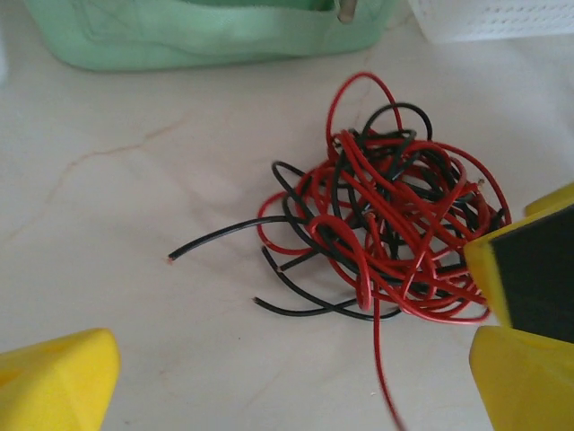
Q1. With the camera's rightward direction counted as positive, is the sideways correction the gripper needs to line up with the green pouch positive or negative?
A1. Negative

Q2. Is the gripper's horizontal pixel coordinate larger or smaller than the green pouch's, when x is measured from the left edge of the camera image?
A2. Larger

